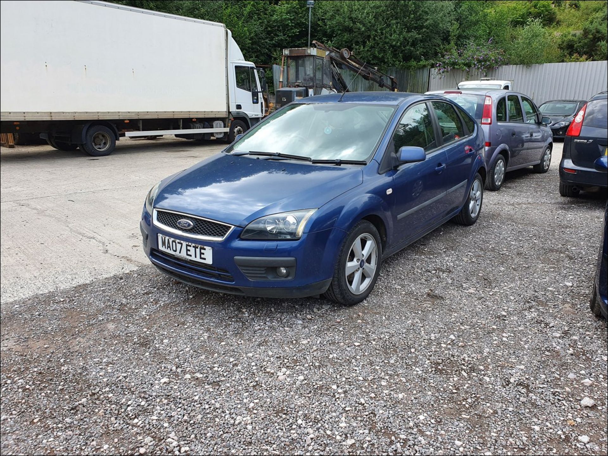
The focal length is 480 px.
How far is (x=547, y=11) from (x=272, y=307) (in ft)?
23.1

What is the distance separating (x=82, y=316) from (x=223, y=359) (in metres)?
1.21

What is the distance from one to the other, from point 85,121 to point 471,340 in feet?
36.2

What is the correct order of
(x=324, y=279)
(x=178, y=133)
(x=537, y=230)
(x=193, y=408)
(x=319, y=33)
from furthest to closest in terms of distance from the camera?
1. (x=319, y=33)
2. (x=178, y=133)
3. (x=537, y=230)
4. (x=324, y=279)
5. (x=193, y=408)

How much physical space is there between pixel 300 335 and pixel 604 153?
5.04 metres

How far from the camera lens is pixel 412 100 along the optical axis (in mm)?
4633

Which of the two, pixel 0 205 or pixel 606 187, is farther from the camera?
pixel 606 187

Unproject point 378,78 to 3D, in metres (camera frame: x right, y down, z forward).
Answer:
(3.31, -6.65, 21.30)

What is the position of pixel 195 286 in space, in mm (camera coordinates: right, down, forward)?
(-786, 423, 3467)

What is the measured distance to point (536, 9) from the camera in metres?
12.1

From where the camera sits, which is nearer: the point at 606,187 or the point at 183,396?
the point at 183,396

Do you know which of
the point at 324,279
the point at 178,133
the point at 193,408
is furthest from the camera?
the point at 178,133

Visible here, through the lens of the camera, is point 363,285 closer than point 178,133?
Yes

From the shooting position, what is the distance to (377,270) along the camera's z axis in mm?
3902

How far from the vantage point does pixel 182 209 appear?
135 inches

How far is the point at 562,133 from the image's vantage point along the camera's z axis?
16.4 metres

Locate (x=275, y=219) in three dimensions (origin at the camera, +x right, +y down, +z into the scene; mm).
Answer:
(-192, -59, 3213)

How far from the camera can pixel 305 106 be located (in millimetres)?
4820

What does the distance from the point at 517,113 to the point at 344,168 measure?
229 inches

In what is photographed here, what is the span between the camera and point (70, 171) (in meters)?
9.77

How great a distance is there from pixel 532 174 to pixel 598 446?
8.60 m

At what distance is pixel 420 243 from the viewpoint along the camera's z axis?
5320 mm

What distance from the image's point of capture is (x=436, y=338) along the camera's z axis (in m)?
3.25
